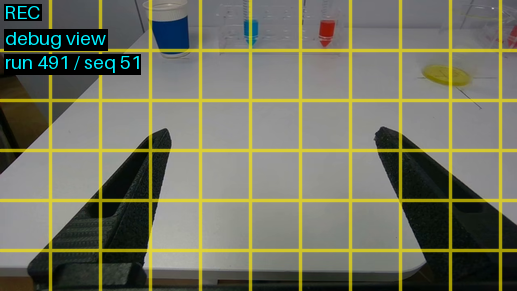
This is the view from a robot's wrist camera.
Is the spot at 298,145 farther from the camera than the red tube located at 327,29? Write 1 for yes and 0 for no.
0
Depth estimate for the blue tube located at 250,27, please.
0.495 m.
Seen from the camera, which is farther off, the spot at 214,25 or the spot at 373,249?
The spot at 214,25.
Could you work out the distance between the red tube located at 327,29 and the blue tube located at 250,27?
0.146 m.
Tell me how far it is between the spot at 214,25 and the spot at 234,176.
0.510 m.
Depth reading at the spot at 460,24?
0.403 m.
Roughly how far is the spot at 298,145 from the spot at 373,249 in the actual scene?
0.139 m.
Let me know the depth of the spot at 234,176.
0.279 m.
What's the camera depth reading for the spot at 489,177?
0.275 m.
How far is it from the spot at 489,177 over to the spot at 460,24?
0.266 m.
